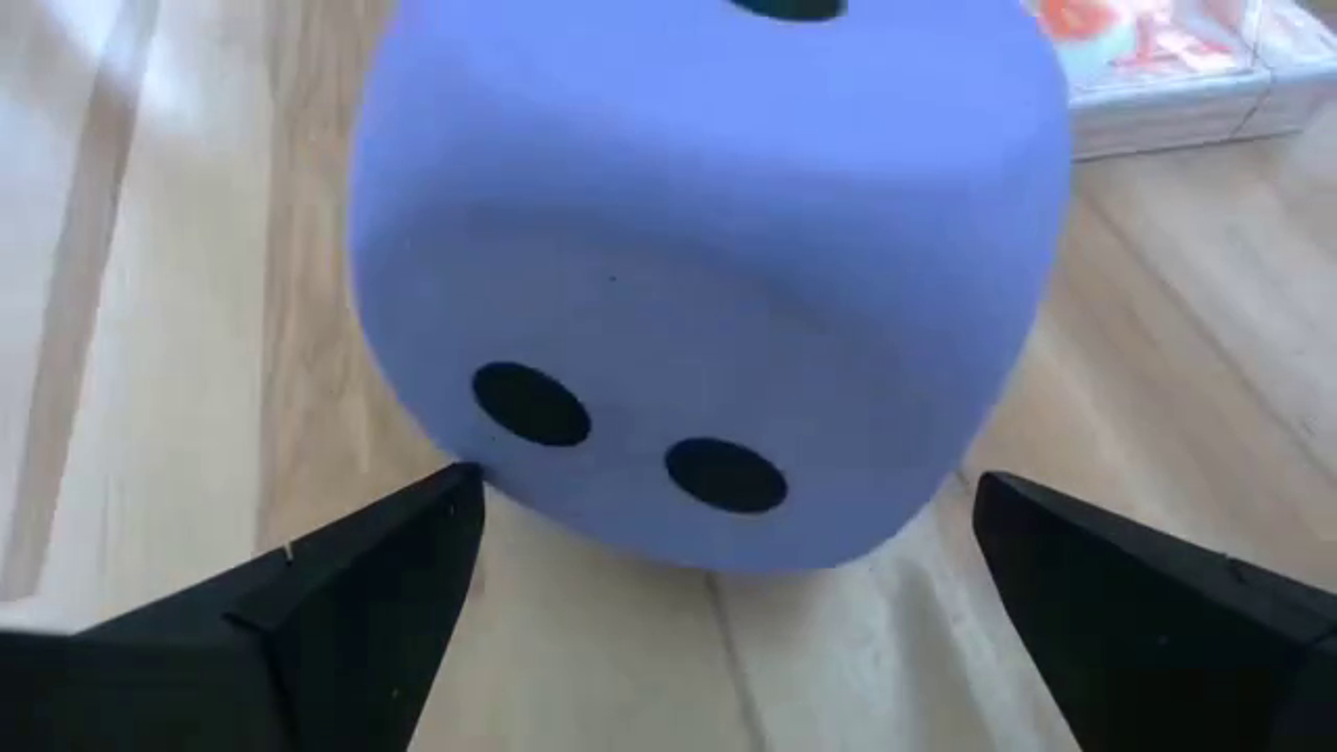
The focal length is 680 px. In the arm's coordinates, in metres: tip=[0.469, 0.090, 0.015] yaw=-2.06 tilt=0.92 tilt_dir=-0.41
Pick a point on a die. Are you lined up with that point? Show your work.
Die: at (711, 272)
Where the gripper would land if lowered straight down: (734, 494)
Gap right in the picture ≈ -0.002 m
Gap up in the picture ≈ 0.000 m
Picture right, in the arm's axes = (cos(yaw), sin(yaw)) = (cos(-2.06), sin(-2.06)) = (-0.470, -0.883)
Picture up, in the arm's axes = (-sin(yaw), cos(yaw)) = (0.883, -0.470)
Move = gap right × picture right + gap up × picture up = -0.002 × (-0.470, -0.883) + 0.000 × (0.883, -0.470) = (0.001, 0.002) m
Goal = tip + move = (0.469, 0.090) + (0.001, 0.002) = (0.470, 0.092) m
Length of the move = √(0.001² + 0.002²) = 0.002 m
Lined up (within 0.02 m)? 0.002 < 0.02, so yes
